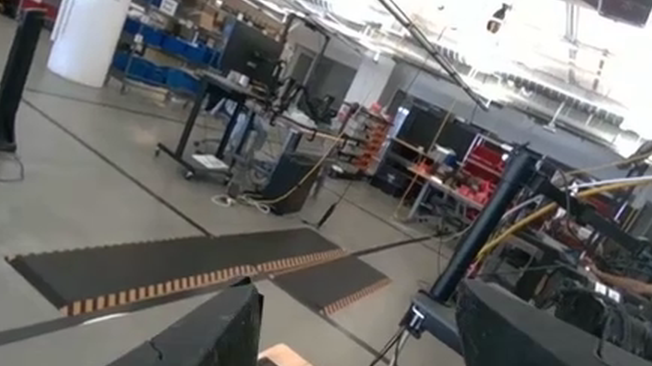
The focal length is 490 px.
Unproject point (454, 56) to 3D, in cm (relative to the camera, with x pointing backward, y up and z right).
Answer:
(-576.8, 146.4, 148.5)

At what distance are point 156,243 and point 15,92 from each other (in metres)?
1.487

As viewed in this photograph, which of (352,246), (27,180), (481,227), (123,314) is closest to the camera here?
(481,227)

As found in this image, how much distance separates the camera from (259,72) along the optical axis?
463.3 cm

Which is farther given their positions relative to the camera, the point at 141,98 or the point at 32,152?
the point at 141,98

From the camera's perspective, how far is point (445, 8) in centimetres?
557.8

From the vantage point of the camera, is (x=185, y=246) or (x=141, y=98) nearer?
(x=185, y=246)

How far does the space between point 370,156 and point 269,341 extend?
374.7 cm

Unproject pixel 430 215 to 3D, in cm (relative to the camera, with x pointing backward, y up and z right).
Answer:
(-617.2, -41.5, 131.5)

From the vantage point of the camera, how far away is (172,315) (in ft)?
7.900

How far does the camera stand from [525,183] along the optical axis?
1089 millimetres

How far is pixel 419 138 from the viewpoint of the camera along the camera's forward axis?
593.6cm

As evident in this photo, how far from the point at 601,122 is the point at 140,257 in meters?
5.020

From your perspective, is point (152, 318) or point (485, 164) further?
point (485, 164)

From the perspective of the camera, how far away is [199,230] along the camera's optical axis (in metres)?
3.501

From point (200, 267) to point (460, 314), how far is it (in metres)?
3.054

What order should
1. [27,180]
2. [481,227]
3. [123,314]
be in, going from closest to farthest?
[481,227], [123,314], [27,180]

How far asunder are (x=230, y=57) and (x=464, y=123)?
291.2 centimetres

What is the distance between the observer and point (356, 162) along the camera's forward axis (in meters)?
6.027

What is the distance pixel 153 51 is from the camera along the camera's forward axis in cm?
563.0

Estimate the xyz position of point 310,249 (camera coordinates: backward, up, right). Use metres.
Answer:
(-4.084, -0.567, -0.136)

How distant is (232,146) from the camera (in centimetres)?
506.8

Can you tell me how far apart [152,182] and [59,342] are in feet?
7.302
